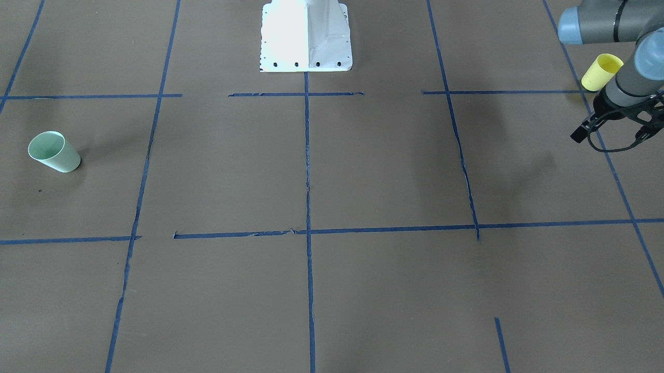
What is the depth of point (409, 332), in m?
0.754
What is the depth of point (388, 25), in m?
1.118
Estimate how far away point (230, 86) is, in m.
0.994
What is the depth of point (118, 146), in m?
0.907
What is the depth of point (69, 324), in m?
0.732
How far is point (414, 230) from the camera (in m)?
0.846
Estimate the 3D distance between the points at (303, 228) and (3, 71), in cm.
93.0
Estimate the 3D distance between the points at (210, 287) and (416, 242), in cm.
47.1
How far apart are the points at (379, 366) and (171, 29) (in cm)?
106.5
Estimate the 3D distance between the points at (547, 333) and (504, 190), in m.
0.332
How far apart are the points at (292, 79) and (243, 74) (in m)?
0.140
